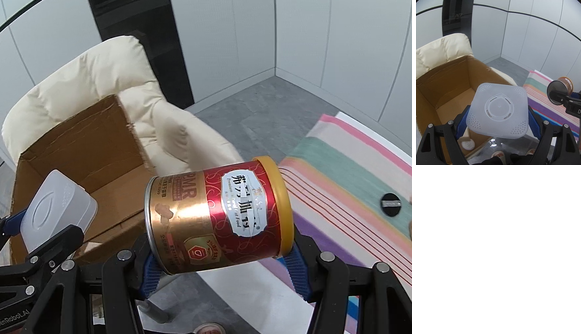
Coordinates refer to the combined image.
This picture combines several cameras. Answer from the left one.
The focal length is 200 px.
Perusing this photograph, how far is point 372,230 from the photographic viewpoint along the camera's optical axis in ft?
0.886

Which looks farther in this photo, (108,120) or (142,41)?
(142,41)

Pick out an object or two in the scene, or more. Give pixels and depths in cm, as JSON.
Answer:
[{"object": "yellow lid", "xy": [280, 206], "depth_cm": 7.7}, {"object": "striped mat", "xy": [372, 193], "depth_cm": 31.1}, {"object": "carton", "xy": [77, 160], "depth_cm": 41.6}, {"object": "black disc", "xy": [390, 203], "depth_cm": 27.3}, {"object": "white box", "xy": [58, 203], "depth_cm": 12.8}]

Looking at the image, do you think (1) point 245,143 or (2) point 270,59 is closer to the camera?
(1) point 245,143

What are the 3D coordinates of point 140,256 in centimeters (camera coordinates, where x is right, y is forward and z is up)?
(-2.9, 8.1, -3.9)

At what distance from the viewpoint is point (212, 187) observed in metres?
0.086

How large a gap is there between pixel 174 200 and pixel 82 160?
445mm

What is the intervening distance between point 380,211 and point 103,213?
2.026 ft

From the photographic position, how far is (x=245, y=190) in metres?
0.081

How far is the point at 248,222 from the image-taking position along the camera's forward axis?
0.251 feet

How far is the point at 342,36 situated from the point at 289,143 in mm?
734

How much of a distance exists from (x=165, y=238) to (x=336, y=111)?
1.395m

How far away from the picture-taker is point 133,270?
0.073m

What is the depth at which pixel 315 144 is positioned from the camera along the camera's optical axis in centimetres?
41.4

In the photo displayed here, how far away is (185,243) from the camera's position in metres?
0.079

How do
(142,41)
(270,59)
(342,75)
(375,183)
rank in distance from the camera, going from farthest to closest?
(270,59)
(342,75)
(142,41)
(375,183)

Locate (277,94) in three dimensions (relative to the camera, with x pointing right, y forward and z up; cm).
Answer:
(49.8, 129.9, 51.1)

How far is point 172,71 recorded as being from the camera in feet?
3.333
